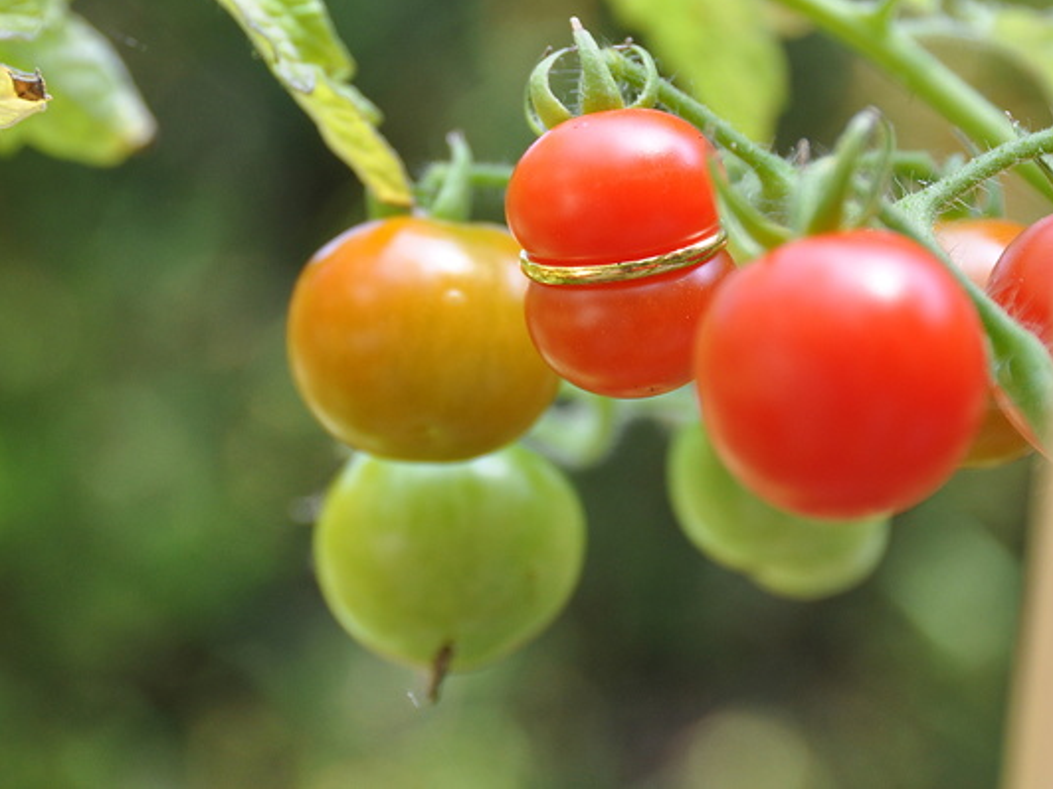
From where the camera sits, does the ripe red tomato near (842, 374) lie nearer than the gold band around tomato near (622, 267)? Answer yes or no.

yes

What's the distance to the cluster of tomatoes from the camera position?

The cluster of tomatoes sits about 23.7 cm away.

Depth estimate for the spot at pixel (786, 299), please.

20.2 cm.

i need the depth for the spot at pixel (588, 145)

The spot at pixel (588, 145) sits about 23.6 cm away.

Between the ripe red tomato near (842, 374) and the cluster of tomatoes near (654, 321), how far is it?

That's roughly 4.0 cm.

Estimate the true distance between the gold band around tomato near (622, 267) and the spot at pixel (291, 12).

Best guess: 7.1 cm.

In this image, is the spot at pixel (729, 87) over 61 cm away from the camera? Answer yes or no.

no

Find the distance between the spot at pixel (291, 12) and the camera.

I'd estimate 28.2 cm.

